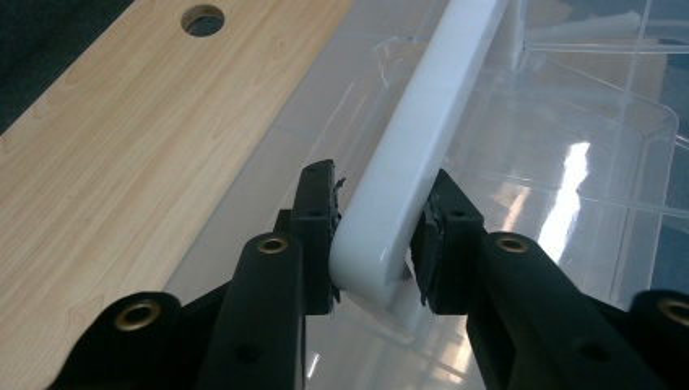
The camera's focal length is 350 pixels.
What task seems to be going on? The gripper seems to be grasping a white bar handle on a clear plastic container.
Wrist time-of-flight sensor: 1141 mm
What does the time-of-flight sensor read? 1141 mm
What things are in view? Black gripper, white bar, clear plastic container, wood-look tabletop with a hole
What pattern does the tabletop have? It has a light wood-grain pattern.
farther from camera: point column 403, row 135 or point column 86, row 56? Point column 86, row 56.
